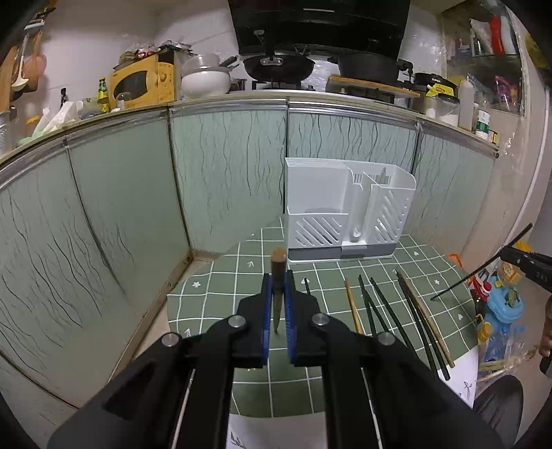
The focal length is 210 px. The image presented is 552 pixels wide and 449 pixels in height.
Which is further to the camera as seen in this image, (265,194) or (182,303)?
(265,194)

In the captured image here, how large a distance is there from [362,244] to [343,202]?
0.328 feet

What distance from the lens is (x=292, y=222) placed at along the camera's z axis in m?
0.350

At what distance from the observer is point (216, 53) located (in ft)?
3.064

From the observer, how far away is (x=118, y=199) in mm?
504

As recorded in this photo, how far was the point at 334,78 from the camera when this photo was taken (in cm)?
64.5

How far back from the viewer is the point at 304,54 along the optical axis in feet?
2.199

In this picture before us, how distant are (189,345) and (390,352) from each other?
0.222ft

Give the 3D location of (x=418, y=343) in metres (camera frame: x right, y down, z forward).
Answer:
(0.224, 0.180, 0.241)

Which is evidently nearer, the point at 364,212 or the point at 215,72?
the point at 364,212

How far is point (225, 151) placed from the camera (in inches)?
27.75

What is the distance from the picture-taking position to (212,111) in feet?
2.068

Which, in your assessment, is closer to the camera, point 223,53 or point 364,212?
point 364,212

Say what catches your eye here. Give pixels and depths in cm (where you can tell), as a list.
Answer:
- green grid-patterned tabletop (221, 287): 34.5 cm
- white slotted plastic utensil holder (348, 214): 35.5 cm
- brown wooden chopstick (278, 269)

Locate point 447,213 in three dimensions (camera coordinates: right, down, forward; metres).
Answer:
(0.693, -0.061, 0.650)

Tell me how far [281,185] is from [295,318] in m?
0.693

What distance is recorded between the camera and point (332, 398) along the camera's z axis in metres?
0.039

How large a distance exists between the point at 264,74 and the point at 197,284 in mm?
839
